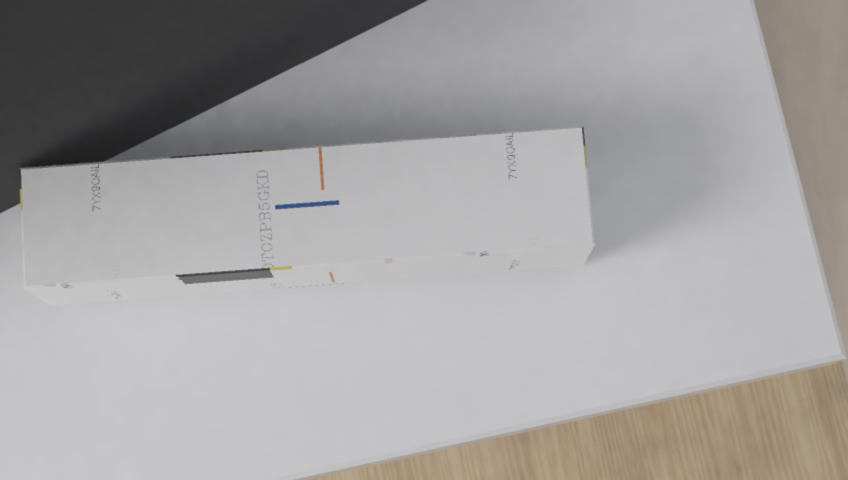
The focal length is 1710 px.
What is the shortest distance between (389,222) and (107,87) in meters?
0.105

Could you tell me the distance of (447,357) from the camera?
24.56 inches

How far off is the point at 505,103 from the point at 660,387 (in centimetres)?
12.0

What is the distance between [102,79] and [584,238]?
0.558 ft

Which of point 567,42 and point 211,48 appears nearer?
point 211,48

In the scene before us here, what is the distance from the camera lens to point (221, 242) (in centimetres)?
58.5

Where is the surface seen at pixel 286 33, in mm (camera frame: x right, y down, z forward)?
(-48, -72, 600)

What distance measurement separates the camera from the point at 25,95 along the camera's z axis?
0.530 metres

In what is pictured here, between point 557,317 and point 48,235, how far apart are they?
18.4cm

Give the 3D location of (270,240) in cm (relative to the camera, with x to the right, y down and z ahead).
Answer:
(-5.3, 0.0, 58.6)

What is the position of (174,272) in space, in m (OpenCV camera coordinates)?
(-0.085, 0.011, 0.584)

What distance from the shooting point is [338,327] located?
0.626 m

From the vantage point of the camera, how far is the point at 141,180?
58.9cm

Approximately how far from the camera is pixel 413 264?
59.7cm

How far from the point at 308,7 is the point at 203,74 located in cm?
4.5

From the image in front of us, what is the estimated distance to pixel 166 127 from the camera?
0.634m

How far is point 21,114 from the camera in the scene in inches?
21.41

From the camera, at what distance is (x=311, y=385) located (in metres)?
0.622

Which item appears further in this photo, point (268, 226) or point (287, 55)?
point (287, 55)

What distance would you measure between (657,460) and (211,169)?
82.1 centimetres
